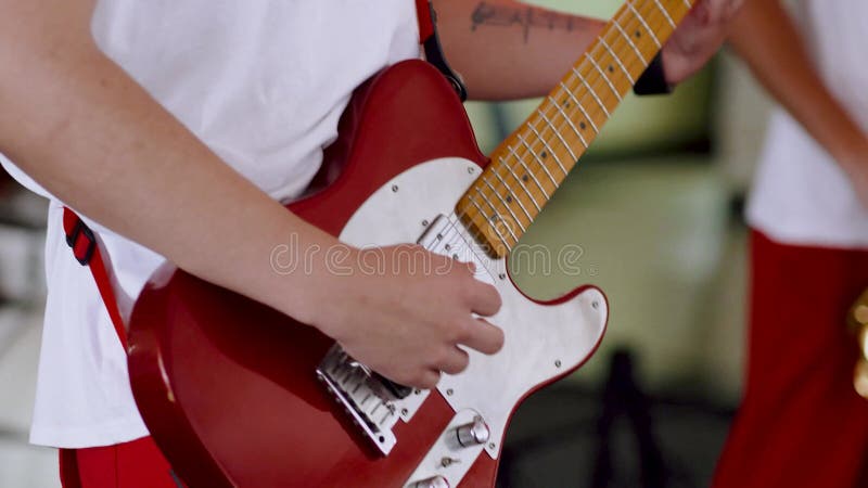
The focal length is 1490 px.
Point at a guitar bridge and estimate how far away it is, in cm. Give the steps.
Pixel: (361, 397)
Endpoints: (328, 352), (396, 442)
Apparent span = √((396 − 328)² + (442 − 352)²) = 113 px
True span ≈ 8.0 cm
Depth = focal length × true span / apparent span = 1490 × 8.0 / 113 = 105.5 cm
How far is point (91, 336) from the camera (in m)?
1.06
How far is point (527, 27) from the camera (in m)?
1.36
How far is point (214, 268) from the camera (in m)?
0.93
